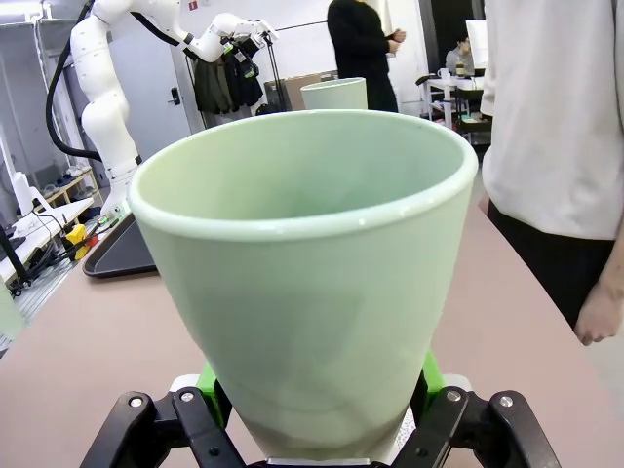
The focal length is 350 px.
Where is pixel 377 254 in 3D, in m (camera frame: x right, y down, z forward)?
(0.010, 0.002, 0.054)

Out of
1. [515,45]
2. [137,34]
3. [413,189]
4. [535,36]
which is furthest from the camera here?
[137,34]

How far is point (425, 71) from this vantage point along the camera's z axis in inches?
152.37

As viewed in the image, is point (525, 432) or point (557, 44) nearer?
point (525, 432)

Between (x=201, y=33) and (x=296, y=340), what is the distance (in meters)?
4.59

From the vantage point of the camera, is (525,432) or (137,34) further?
(137,34)

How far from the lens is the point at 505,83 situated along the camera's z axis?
47.4 cm

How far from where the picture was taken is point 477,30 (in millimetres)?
2279

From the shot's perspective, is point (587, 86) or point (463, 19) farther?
point (463, 19)

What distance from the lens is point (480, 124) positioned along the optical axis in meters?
2.63

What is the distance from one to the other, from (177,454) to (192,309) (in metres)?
0.19

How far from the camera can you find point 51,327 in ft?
1.13

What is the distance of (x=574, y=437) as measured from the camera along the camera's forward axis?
14.4 centimetres

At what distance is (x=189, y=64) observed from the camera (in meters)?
3.64

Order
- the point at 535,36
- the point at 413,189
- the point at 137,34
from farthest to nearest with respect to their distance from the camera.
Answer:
the point at 137,34 → the point at 535,36 → the point at 413,189

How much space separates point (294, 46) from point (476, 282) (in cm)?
415.5

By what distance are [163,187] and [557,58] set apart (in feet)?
1.65

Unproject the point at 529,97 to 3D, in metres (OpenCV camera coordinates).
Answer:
(0.311, -0.208, 0.412)

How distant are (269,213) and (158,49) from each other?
14.021 ft

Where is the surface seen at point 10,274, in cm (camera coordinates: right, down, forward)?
(-86.3, 9.0, 74.0)

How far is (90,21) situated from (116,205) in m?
0.54

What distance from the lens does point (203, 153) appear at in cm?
9.9

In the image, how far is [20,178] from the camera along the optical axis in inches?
33.35
